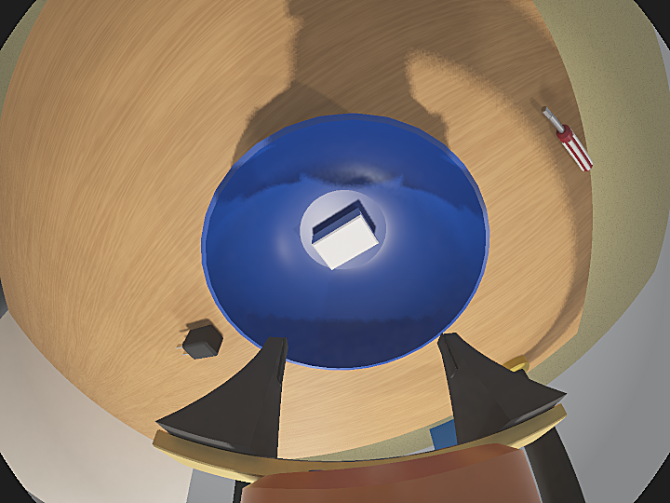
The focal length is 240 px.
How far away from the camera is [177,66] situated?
0.120 m

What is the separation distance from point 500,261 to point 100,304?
518 mm

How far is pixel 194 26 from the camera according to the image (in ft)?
0.346

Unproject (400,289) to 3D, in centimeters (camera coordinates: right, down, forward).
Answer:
(5.5, 3.2, 19.7)

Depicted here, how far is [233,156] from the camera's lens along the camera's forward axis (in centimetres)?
16.2

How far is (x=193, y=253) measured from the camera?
19.9cm

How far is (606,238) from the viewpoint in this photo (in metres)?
1.170

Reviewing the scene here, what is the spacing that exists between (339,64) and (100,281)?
0.362 meters

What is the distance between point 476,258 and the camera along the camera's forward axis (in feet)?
0.450

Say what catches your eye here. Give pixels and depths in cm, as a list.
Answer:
- block [344,239]: 17.5 cm
- plug [202,343]: 21.6 cm
- bowl [375,285]: 20.7 cm
- screwdriver [569,142]: 13.7 cm

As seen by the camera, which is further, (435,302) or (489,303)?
(489,303)

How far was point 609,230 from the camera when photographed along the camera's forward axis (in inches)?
44.52

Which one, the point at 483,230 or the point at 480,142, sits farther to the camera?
the point at 480,142

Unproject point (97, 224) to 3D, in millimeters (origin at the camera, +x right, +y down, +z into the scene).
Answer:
(-262, -30, 175)

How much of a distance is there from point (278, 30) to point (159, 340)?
1.220ft

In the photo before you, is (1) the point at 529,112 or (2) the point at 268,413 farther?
(1) the point at 529,112

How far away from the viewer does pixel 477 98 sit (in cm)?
14.3

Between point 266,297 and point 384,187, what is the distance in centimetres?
12.2
